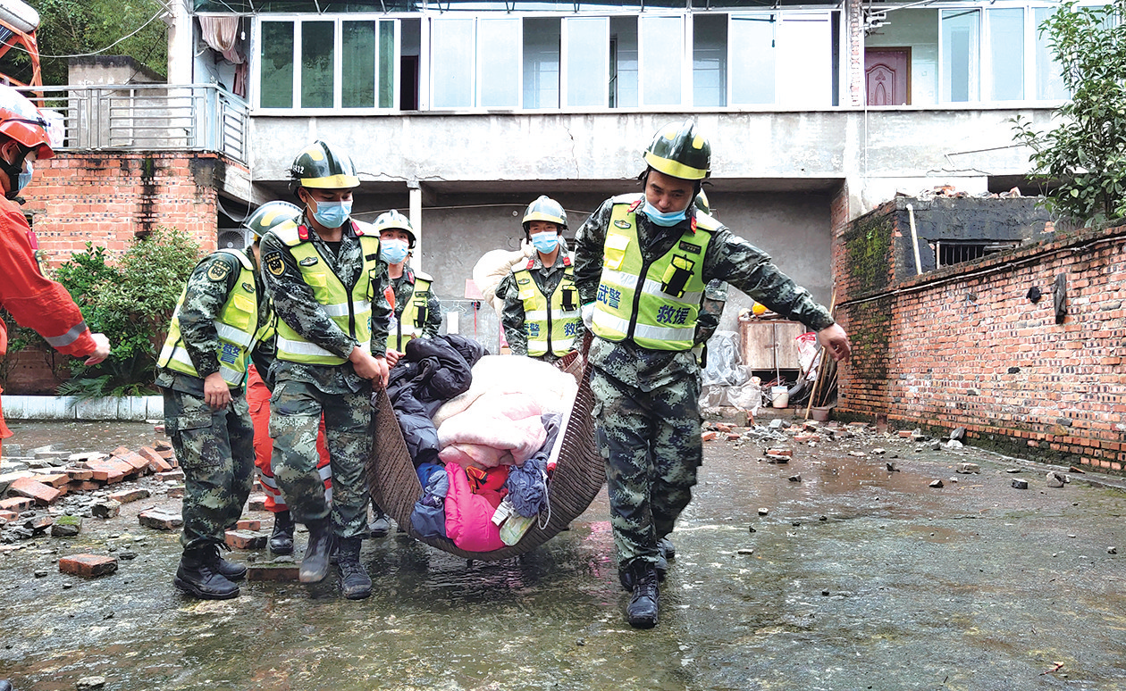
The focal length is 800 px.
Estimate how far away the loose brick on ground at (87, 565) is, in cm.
410.5
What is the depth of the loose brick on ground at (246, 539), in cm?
478.5
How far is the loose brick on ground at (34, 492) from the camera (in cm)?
590.2
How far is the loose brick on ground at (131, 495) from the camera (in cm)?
623.4
